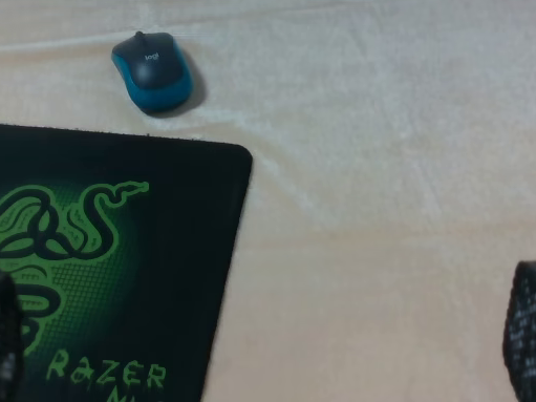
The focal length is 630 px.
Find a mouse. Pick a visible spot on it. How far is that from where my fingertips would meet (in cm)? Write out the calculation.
Where the fingertips would meet: at (263, 316), depth: about 12.0 cm
Mouse: at (150, 61), depth: about 51.1 cm
Ahead = object depth - fingertip depth = 51.1 - 12.0 = 39.1 cm
Right of the fingertips: about -7.6 cm
Down from the fingertips: about -10.6 cm
Straight-line distance = sqrt(ahead^2 + right^2 + down^2) = sqrt(39.1^2 + (-7.6)^2 + (-10.6)^2) = 41.2 cm
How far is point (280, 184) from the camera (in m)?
0.470
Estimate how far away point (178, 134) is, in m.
0.507
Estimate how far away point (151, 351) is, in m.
0.386
